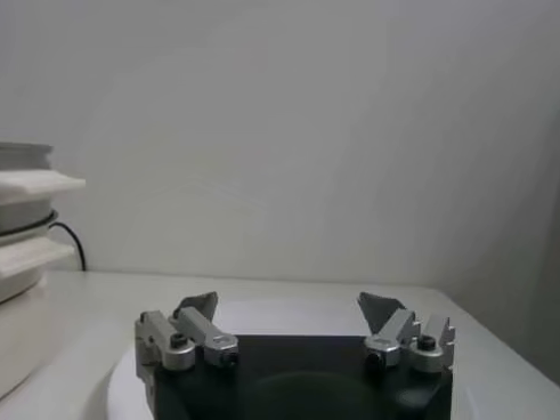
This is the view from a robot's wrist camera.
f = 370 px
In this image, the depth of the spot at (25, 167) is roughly 31 cm.
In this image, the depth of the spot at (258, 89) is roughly 62 cm.
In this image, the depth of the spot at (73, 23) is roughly 60 cm.
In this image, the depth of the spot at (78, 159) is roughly 63 cm.
